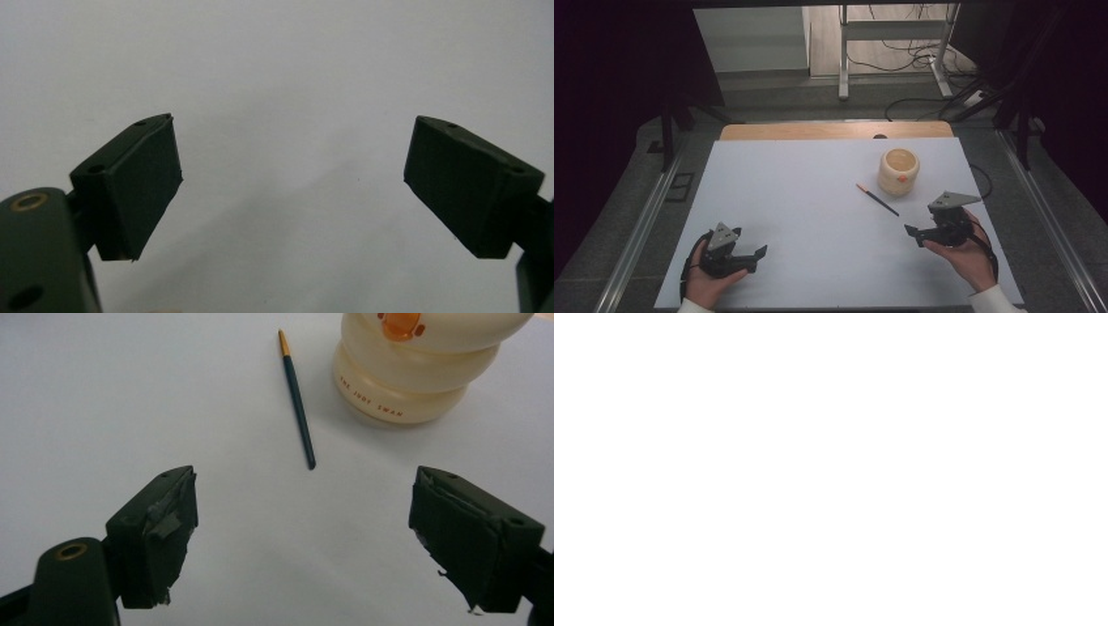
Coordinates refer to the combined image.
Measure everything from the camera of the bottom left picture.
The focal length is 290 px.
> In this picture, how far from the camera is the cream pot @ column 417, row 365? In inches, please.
Around 6.7 in.
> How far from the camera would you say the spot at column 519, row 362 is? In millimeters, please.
About 252 mm from the camera.
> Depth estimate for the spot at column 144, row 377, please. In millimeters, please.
The spot at column 144, row 377 sits about 244 mm away.
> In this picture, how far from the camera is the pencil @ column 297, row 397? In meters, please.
About 0.229 m.
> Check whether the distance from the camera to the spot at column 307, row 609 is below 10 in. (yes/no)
Yes
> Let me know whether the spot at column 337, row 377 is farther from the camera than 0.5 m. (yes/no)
No
